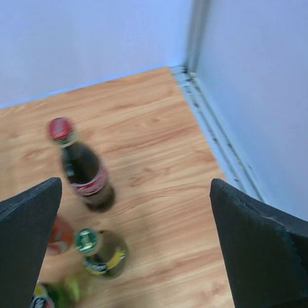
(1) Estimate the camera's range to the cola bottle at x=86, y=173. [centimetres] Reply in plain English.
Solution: From the viewpoint of this photo, the cola bottle at x=86, y=173 is 32.4 centimetres away.
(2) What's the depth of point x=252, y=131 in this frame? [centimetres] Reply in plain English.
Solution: The camera sees point x=252, y=131 at a depth of 49.9 centimetres.
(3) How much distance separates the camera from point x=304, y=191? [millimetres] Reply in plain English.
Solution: From the viewpoint of this photo, point x=304, y=191 is 410 millimetres away.
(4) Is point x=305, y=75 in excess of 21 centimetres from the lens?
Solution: yes
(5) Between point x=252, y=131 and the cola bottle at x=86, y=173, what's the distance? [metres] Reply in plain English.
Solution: distance from point x=252, y=131 to the cola bottle at x=86, y=173 is roughly 0.340 metres
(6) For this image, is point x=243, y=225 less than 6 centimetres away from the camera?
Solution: no
